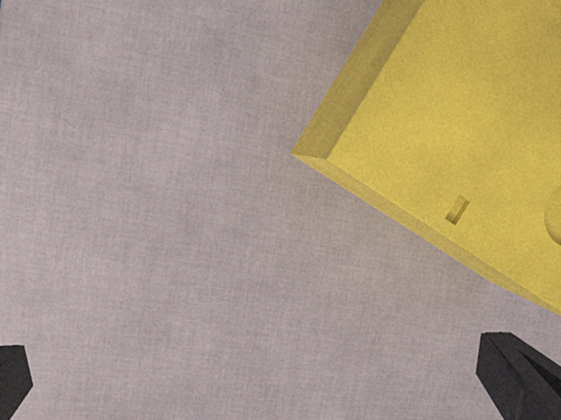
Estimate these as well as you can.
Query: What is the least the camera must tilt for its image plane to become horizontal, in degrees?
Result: 14 degrees
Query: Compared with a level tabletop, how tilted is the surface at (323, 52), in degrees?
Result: 0 degrees
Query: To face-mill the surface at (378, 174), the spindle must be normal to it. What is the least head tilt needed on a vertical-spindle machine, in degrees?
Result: 0 degrees
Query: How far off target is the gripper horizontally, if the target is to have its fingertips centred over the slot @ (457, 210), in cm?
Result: 10 cm
